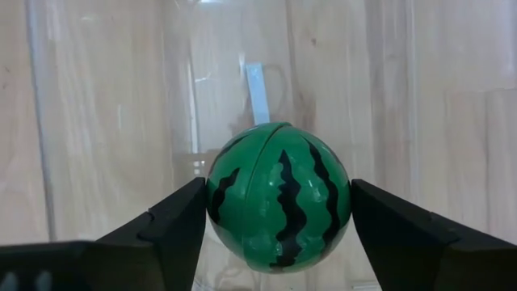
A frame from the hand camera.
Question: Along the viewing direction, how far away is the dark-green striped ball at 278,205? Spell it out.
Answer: nine centimetres

